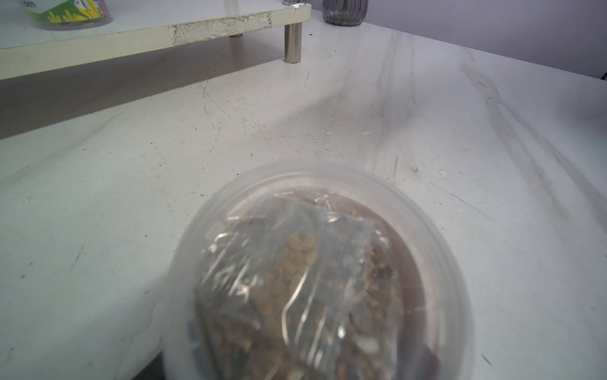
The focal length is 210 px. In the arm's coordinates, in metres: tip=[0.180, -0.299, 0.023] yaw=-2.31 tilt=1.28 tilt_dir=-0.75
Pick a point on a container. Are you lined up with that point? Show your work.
Container: pixel (53, 15)
Going straight down, the gripper lands at: (298, 315)
Error right in the image ≈ -0.186 m
Error up in the image ≈ 0.162 m
Image right, in the arm's axes = (cos(yaw), sin(yaw)) = (cos(-2.31), sin(-2.31)) = (-0.674, -0.739)
Image up, in the arm's axes = (-sin(yaw), cos(yaw)) = (0.739, -0.674)
Move = error right * image right + error up * image up = -0.186 * (-0.674, -0.739) + 0.162 * (0.739, -0.674) = (0.245, 0.028) m
Goal = tip + move = (0.180, -0.299) + (0.245, 0.028) = (0.425, -0.271) m
Length of the move = sqrt(0.245^2 + 0.028^2) = 0.247 m
Lined up (within 0.02 m)? 0.247 >= 0.02, so no
